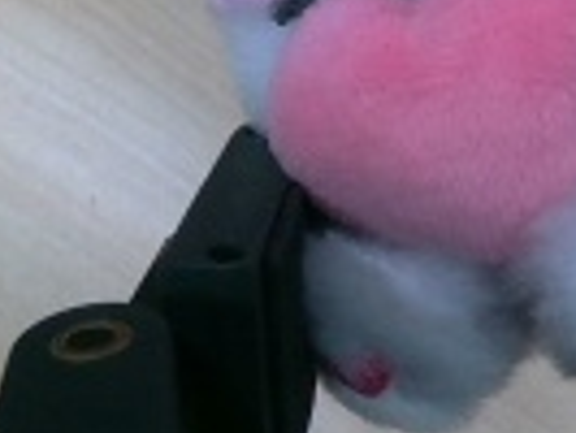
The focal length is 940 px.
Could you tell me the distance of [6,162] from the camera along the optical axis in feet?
0.91

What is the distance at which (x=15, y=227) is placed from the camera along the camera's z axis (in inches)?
11.02

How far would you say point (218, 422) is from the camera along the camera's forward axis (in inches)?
3.12

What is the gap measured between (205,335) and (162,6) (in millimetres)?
200

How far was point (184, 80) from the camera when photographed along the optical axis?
263 millimetres

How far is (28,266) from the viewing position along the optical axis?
11.02 inches

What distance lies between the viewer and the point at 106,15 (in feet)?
0.88

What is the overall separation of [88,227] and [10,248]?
2.4cm

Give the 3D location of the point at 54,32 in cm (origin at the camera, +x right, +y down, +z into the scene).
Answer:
(-6.3, -5.1, 27.1)

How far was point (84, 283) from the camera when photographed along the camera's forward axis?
27.6 centimetres

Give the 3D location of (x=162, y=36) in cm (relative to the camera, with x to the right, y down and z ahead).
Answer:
(-3.3, -4.9, 26.3)

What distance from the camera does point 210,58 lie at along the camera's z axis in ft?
0.85
